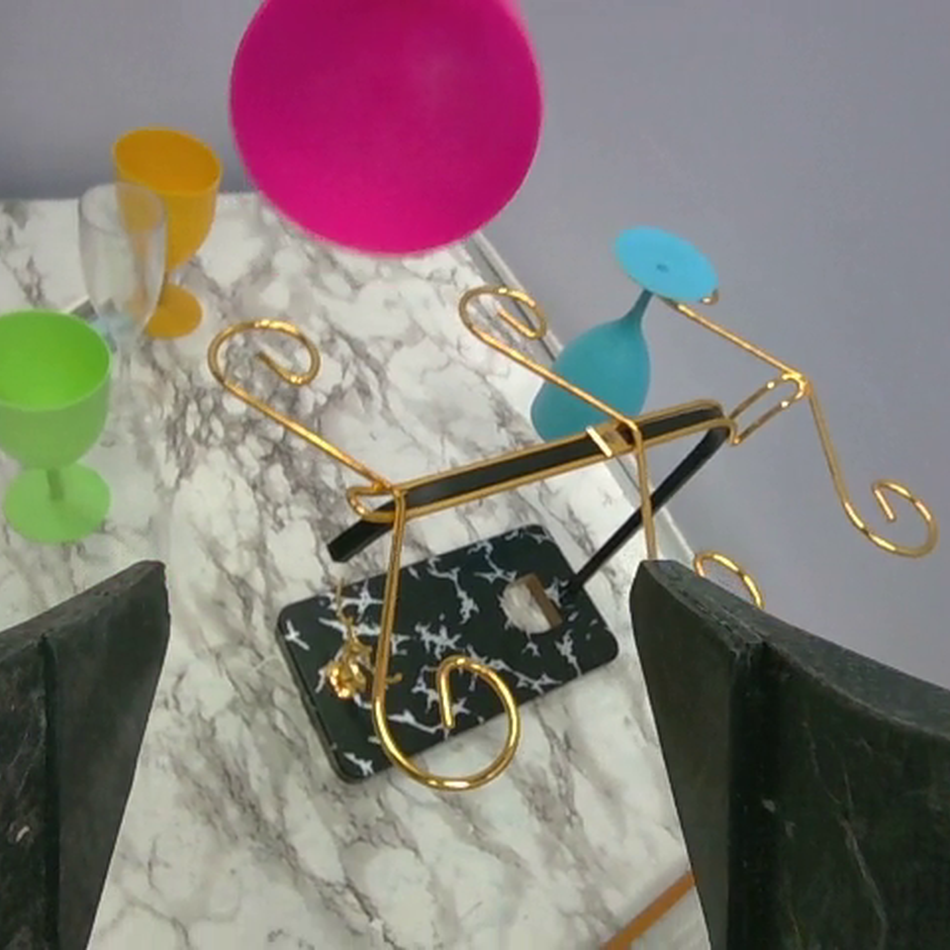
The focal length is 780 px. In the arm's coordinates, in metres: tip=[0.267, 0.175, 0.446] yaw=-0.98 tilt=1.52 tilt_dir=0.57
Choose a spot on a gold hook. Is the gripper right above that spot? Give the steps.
Gold hook: pixel (804, 390)
Going straight down, the gripper lands at: (202, 908)
Error right in the picture ≈ 0.302 m
Error up in the picture ≈ 0.255 m
Picture right, in the arm's axes = (cos(yaw), sin(yaw)) = (cos(-0.98), sin(-0.98)) = (0.557, -0.830)
Picture up, in the arm's axes = (-sin(yaw), cos(yaw)) = (0.830, 0.557)
Move = error right × picture right + error up × picture up = 0.302 × (0.557, -0.830) + 0.255 × (0.830, 0.557) = (0.380, -0.109) m
Goal = tip + move = (0.267, 0.175) + (0.380, -0.109) = (0.647, 0.066) m
Length of the move = √(0.380² + (-0.109)²) = 0.395 m
Lined up (within 0.02 m)? 0.395 ≥ 0.02, so no
